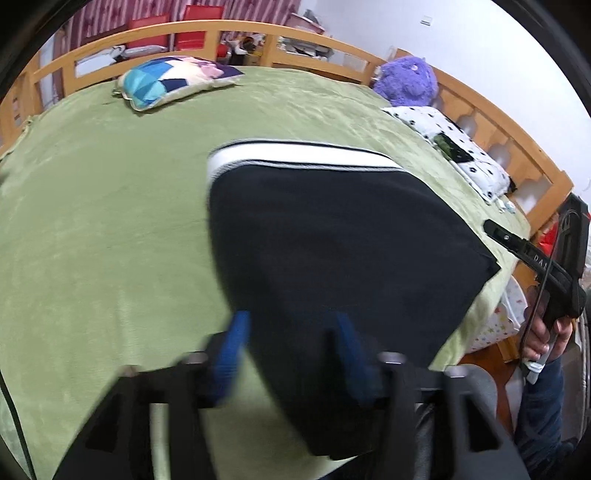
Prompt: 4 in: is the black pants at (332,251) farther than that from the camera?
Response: Yes

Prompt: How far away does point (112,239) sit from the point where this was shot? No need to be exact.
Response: 8 in

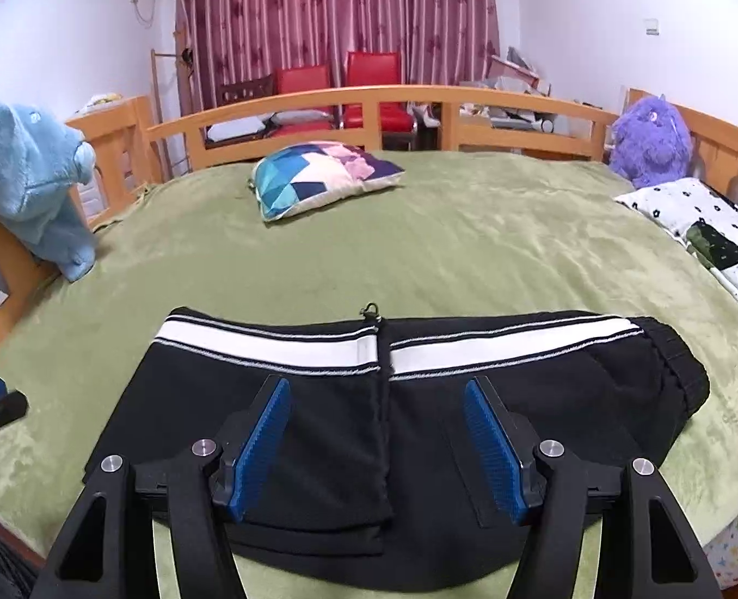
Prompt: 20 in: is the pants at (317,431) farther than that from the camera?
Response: No

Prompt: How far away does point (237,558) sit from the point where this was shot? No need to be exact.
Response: 8 in

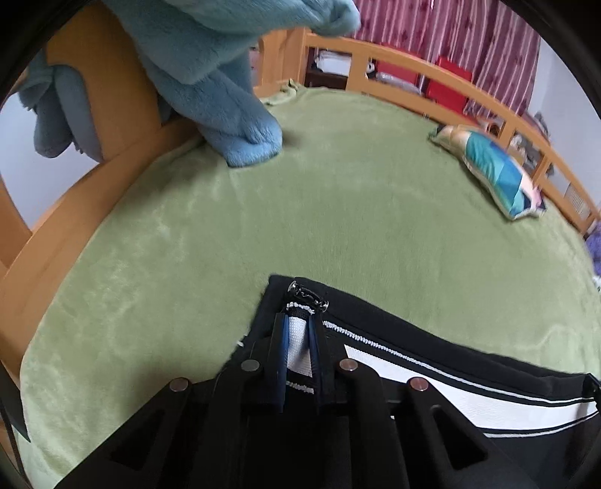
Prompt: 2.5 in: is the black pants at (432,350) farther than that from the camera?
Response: Yes

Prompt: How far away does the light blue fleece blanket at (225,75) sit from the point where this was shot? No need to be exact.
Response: 10 in

